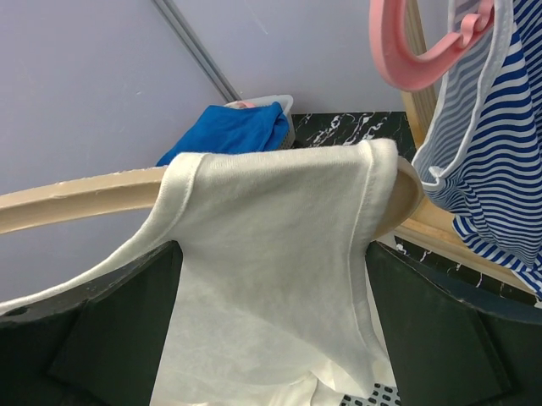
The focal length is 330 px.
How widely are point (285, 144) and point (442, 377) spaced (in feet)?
2.379

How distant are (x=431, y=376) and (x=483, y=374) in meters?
0.025

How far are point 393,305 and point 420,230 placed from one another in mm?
392

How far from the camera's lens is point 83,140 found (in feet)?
2.306

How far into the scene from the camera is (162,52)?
2.596 feet

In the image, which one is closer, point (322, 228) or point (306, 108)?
point (322, 228)

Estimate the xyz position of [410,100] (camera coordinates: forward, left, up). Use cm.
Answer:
(42.0, -17.3, 13.6)

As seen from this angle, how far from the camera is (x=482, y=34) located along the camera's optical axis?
0.169m

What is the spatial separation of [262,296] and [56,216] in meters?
0.106

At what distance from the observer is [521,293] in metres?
0.411

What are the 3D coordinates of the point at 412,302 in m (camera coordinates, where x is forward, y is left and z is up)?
(0.101, -0.042, -0.029)

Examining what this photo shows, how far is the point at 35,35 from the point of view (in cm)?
61.5

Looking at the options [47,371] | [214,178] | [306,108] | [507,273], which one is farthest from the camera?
[306,108]

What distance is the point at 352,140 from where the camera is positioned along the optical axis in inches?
28.65

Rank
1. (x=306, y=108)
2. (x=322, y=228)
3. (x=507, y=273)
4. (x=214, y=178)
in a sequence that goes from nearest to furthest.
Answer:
(x=214, y=178) < (x=322, y=228) < (x=507, y=273) < (x=306, y=108)

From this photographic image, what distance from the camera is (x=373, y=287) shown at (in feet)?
0.466

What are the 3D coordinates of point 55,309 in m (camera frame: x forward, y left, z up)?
(0.075, 0.050, -0.024)

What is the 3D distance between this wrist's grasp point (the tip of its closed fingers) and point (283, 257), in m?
0.009

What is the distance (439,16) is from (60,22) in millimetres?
689

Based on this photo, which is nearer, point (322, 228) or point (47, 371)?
point (47, 371)

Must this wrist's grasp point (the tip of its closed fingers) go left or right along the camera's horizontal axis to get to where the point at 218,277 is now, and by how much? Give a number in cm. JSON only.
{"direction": "left", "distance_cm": 2.7}

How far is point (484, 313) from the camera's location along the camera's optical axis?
0.068 m

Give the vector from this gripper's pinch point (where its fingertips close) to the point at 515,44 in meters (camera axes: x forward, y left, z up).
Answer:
(0.016, -0.123, 0.101)

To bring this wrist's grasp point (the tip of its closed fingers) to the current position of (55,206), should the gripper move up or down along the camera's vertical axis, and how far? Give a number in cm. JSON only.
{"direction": "up", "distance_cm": 1.9}

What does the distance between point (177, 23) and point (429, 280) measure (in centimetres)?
88.0

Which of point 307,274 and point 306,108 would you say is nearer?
point 307,274

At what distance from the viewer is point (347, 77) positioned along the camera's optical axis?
702 mm
